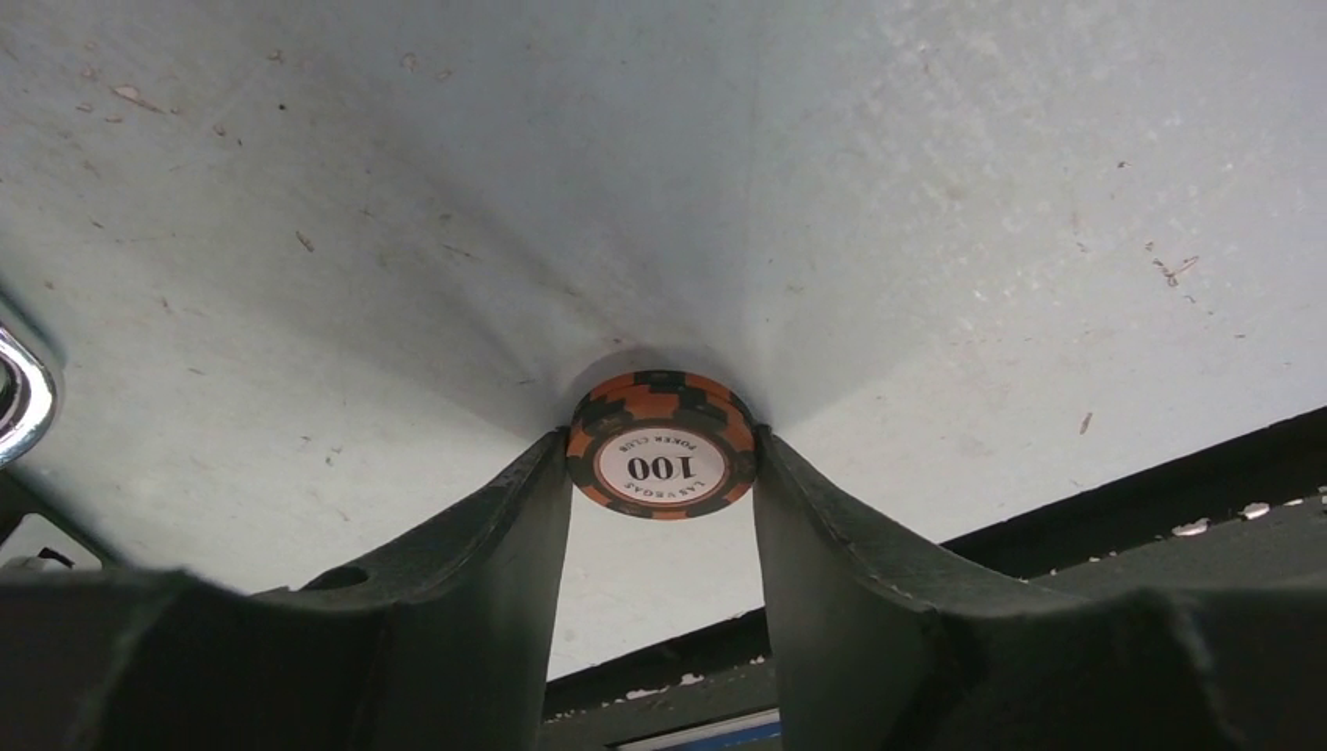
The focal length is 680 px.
Width-wise, the chip seen at [661, 445] comes in at 4 centimeters.
Relative to the camera, the chip seen at [661, 445] sits at a depth of 13 centimeters.
